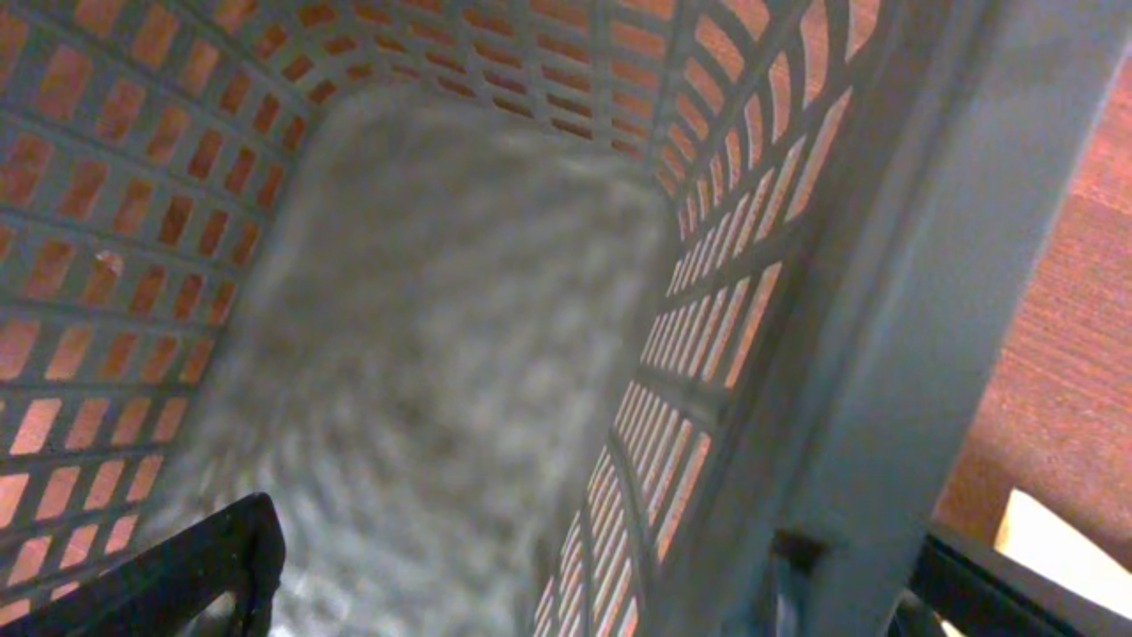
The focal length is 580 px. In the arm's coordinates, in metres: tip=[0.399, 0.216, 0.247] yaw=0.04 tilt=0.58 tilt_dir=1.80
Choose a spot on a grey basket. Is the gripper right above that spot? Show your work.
Grey basket: pixel (885, 266)
Where the gripper would land: (614, 434)
Error right in the image ≈ 0.044 m
Error up in the image ≈ 0.037 m
Image right, in the arm's axes = (cos(yaw), sin(yaw)) = (cos(0.04), sin(0.04)) = (0.999, 0.040)
Image up, in the arm's axes = (-sin(yaw), cos(yaw)) = (-0.040, 0.999)
Move = error right × image right + error up × image up = 0.044 × (0.999, 0.040) + 0.037 × (-0.040, 0.999) = (0.042, 0.039) m
New position = tip + move = (0.399, 0.216) + (0.042, 0.039) = (0.441, 0.255) m
Length of the move = √(0.042² + 0.039²) = 0.057 m
Lined up (within 0.02 m)? 0.057 ≥ 0.02, so no
